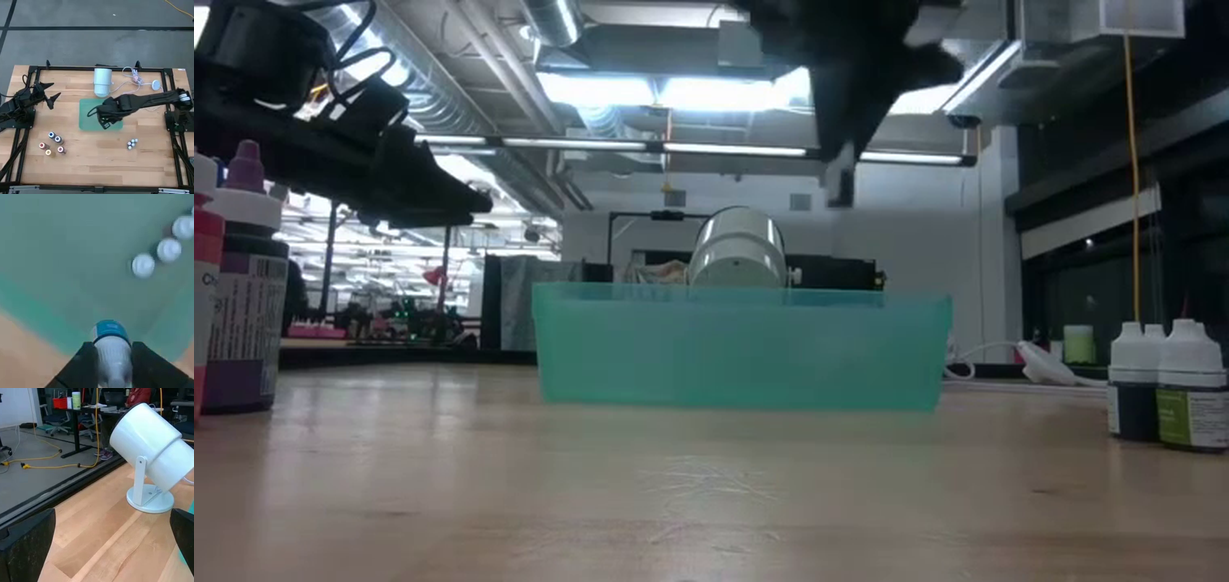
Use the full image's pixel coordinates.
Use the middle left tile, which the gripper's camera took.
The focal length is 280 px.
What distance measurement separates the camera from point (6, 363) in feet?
0.864

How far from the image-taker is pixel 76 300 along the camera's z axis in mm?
259

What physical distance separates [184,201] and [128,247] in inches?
2.53

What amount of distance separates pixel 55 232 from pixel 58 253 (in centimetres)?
1.9

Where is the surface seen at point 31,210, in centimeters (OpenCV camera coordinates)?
(-5.9, -7.2, 25.1)

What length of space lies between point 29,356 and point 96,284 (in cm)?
9.5

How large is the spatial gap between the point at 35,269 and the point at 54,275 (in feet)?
0.058

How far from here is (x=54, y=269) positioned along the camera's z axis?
25.6cm

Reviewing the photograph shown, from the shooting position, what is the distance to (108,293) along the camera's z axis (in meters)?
0.259

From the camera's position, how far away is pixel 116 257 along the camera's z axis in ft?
0.840

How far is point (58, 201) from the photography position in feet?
0.823

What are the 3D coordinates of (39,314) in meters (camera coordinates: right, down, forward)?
(-0.055, 0.023, 0.260)

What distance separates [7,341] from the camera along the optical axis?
26.1 centimetres

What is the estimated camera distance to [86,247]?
0.836 feet
